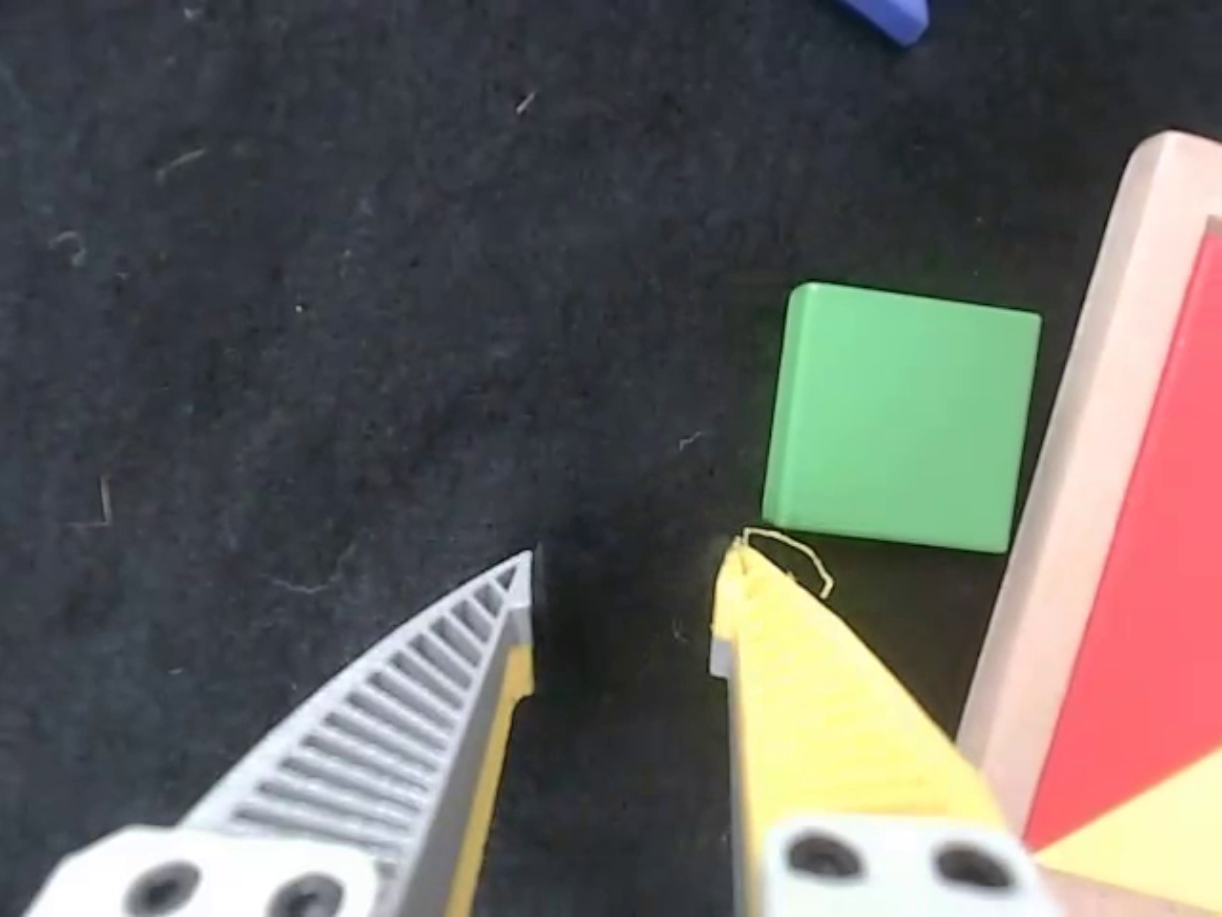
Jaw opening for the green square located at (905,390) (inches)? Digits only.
1.4
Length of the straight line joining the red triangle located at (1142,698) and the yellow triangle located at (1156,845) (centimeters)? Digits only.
2.2
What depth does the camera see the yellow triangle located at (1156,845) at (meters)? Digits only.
0.127
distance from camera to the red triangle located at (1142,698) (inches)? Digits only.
5.0
